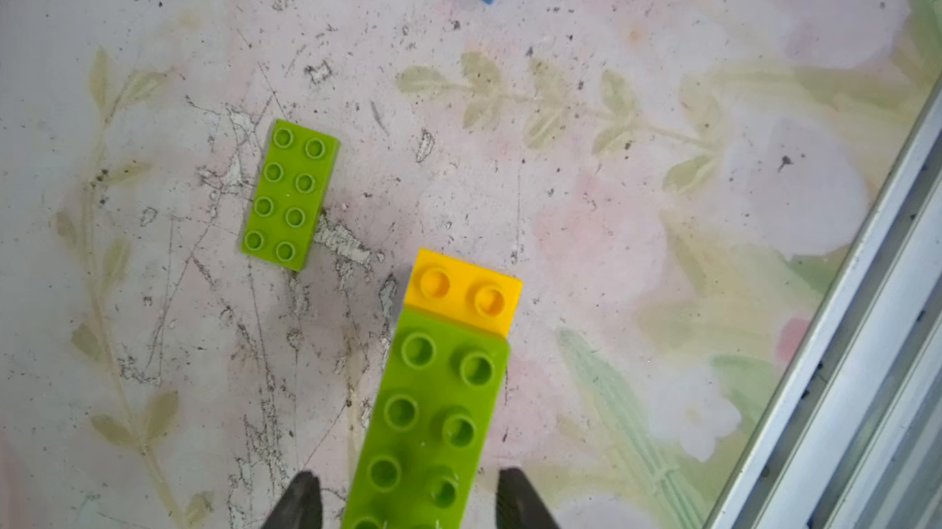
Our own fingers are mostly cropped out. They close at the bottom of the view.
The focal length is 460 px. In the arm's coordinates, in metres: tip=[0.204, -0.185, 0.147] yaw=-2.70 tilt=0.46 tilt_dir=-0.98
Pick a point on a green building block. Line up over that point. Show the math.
Green building block: at (442, 375)
Going straight down, the gripper lands at: (415, 450)
Offset right in the picture ~ 0.006 m
Offset up in the picture ~ 0.018 m
Picture right, in the arm's axes = (cos(yaw), sin(yaw)) = (cos(-2.70), sin(-2.70)) = (-0.904, -0.427)
Picture up, in the arm's axes = (-sin(yaw), cos(yaw)) = (0.427, -0.904)
Move = offset right * picture right + offset up * picture up = 0.006 * (-0.904, -0.427) + 0.018 * (0.427, -0.904) = (0.002, -0.019) m
Goal = tip + move = (0.204, -0.185) + (0.002, -0.019) = (0.206, -0.204) m
Distance to move = sqrt(0.002**2 + (-0.019)**2) = 0.019 m
Already lined up (within 0.02 m)? 0.019 < 0.02, so yes
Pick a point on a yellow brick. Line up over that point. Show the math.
Yellow brick: at (456, 290)
Going straight down, the gripper lands at: (415, 450)
Offset right in the picture ~ 0.010 m
Offset up in the picture ~ 0.036 m
Picture right, in the arm's axes = (cos(yaw), sin(yaw)) = (cos(-2.70), sin(-2.70)) = (-0.904, -0.427)
Picture up, in the arm's axes = (-sin(yaw), cos(yaw)) = (0.427, -0.904)
Move = offset right * picture right + offset up * picture up = 0.010 * (-0.904, -0.427) + 0.036 * (0.427, -0.904) = (0.006, -0.037) m
Goal = tip + move = (0.204, -0.185) + (0.006, -0.037) = (0.210, -0.222) m
Distance to move = sqrt(0.006**2 + (-0.037)**2) = 0.037 m
Already lined up (within 0.02 m)? 0.037 >= 0.02, so no
